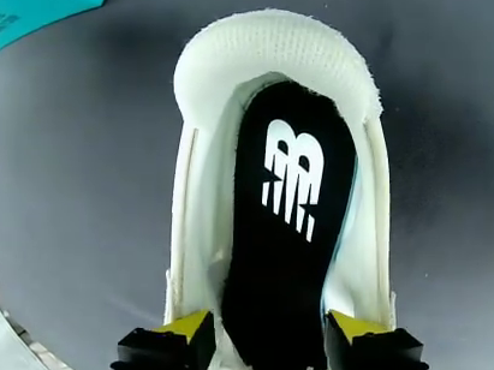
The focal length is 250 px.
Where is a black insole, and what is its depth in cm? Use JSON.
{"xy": [296, 155], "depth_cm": 11.5}
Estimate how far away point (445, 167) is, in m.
0.145
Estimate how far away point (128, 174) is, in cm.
17.5
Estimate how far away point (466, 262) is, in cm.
16.9
